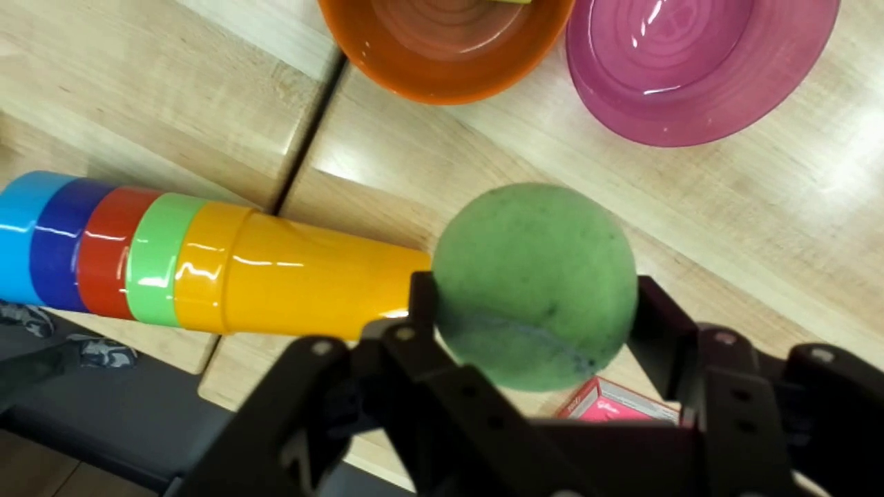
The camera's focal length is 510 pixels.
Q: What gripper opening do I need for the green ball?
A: 55 mm
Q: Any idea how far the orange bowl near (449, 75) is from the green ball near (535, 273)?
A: 173 mm
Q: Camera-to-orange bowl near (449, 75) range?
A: 268 mm
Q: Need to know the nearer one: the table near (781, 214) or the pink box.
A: The table
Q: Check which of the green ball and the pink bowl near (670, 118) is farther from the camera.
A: The pink bowl
